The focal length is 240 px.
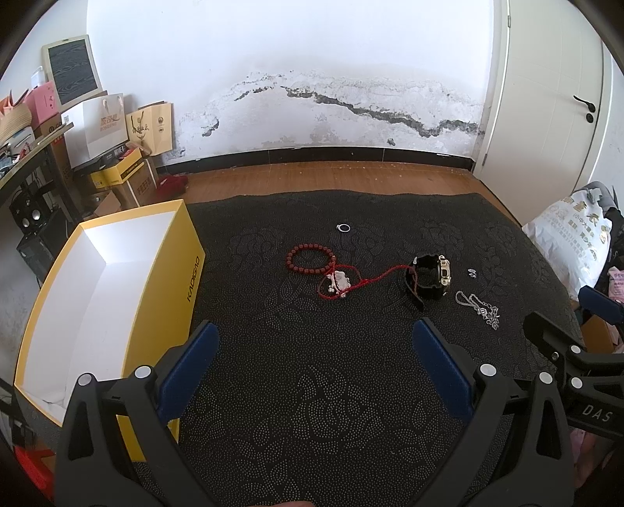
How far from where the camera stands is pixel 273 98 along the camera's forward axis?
4.075ft

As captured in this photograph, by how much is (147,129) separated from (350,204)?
4.783 ft

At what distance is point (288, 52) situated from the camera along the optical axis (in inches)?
40.50

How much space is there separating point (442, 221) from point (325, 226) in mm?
234

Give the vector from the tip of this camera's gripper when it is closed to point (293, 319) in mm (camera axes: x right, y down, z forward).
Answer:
(-25, 46, 154)

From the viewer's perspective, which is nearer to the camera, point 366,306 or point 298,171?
point 366,306

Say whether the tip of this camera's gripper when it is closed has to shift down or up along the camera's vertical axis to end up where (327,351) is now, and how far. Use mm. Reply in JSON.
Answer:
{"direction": "down", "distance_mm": 78}

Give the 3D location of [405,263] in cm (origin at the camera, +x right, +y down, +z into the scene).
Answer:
(13.9, 1.7, 34.5)

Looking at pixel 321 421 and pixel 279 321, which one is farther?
pixel 279 321

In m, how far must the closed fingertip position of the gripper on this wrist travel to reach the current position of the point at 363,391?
0.153

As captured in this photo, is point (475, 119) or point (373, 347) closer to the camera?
point (373, 347)

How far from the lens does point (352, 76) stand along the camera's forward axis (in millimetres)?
1161

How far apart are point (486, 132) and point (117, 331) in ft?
7.069

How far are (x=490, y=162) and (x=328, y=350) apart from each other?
1871 millimetres

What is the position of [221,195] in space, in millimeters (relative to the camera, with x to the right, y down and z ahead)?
(-539, -338, 1302)

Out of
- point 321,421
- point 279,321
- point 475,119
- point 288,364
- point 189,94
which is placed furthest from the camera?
point 475,119

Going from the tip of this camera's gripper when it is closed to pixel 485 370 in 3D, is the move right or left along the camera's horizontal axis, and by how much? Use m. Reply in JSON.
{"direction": "right", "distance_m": 0.061}

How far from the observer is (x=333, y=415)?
0.665 ft

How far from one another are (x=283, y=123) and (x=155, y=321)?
1478 mm

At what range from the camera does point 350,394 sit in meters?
0.219

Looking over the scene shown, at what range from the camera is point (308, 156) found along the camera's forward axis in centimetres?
153.5

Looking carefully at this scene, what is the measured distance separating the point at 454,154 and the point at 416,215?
1597mm

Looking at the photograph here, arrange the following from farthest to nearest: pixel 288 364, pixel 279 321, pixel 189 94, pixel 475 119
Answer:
pixel 475 119 → pixel 189 94 → pixel 279 321 → pixel 288 364

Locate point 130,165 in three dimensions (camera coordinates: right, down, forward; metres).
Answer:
(-1.020, -0.488, 0.973)

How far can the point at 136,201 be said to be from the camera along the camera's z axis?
1114 millimetres

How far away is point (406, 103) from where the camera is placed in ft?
4.222

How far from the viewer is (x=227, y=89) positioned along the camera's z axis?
115.5 centimetres
